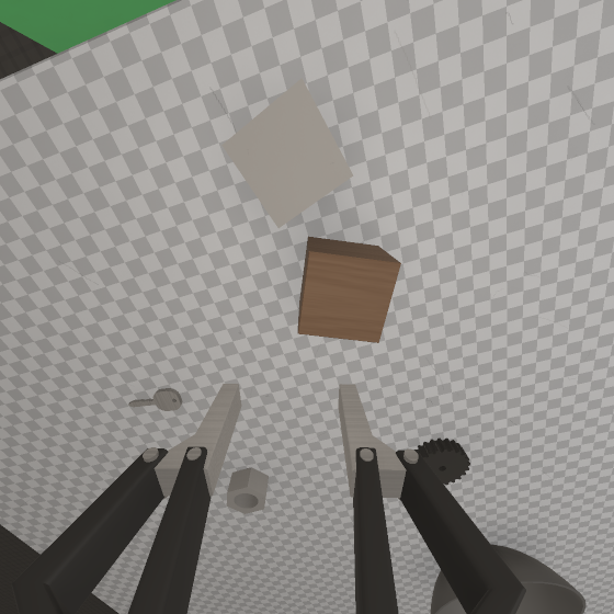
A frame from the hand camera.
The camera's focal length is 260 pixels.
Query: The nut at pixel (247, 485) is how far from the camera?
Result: 25.9 centimetres
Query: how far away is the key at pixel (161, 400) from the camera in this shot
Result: 23.5 centimetres
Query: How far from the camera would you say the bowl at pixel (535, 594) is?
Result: 33.8 centimetres
